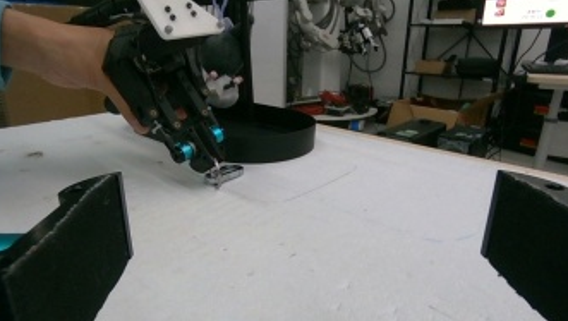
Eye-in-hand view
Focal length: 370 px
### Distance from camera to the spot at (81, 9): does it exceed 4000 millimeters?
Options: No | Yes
No

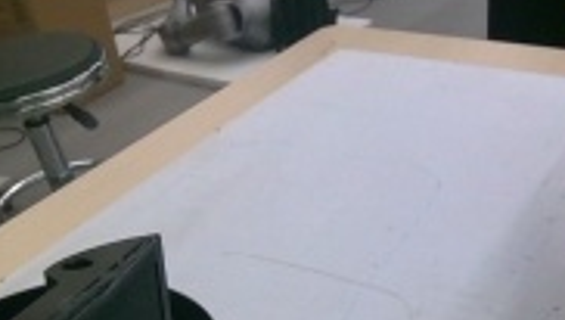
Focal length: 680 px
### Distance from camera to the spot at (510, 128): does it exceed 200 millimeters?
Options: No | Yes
Yes

